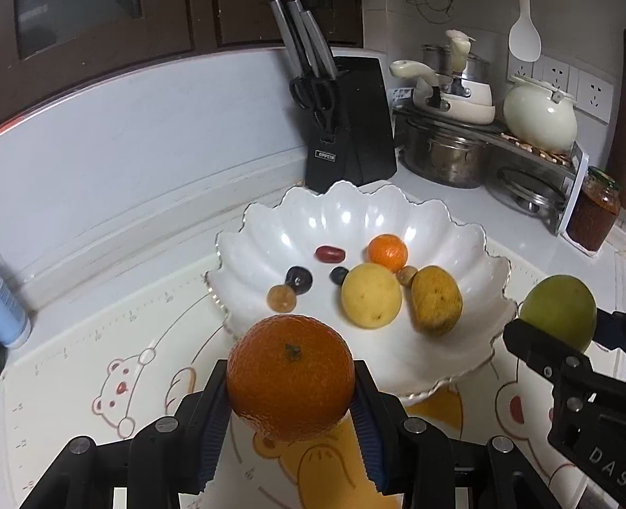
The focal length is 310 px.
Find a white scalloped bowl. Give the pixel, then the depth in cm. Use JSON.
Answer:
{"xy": [467, 250], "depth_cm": 31.0}

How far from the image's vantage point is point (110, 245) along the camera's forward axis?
0.359 m

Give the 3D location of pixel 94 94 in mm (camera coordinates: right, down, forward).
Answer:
(-261, -210, 268)

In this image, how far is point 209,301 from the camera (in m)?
0.316

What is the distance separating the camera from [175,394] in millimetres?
225

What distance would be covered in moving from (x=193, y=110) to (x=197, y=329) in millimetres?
301

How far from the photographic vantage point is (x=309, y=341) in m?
0.096

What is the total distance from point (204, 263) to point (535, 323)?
1.159 ft

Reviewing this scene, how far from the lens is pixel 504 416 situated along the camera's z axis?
202mm

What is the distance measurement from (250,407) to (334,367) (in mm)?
30

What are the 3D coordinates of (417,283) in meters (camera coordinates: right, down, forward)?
(0.101, 0.026, 0.284)

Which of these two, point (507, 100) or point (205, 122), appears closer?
point (205, 122)

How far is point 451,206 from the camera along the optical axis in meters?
0.496

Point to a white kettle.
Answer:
(539, 118)

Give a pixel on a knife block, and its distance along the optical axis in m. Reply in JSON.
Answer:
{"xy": [351, 126], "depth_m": 0.426}

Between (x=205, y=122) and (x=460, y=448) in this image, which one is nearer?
(x=460, y=448)

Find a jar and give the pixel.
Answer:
(592, 213)

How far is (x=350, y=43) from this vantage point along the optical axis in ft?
1.866

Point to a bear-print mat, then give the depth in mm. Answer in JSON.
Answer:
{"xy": [105, 350], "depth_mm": 258}

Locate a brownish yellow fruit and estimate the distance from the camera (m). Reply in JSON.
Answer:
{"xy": [435, 298], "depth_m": 0.261}

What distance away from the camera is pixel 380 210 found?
37.5 cm

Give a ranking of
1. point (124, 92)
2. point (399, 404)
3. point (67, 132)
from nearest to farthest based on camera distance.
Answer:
point (399, 404) < point (67, 132) < point (124, 92)
